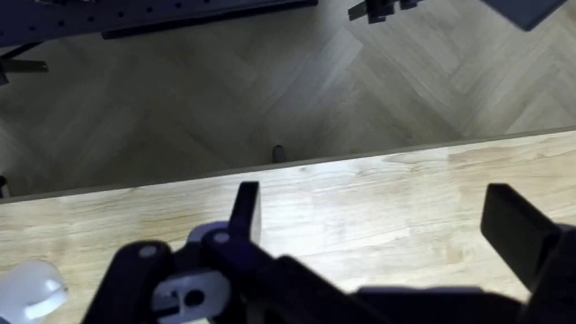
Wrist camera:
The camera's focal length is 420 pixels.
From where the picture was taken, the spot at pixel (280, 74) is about 1.25 m away.
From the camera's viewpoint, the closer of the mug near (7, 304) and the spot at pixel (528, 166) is the mug near (7, 304).
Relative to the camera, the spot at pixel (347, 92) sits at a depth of 1.29 m.
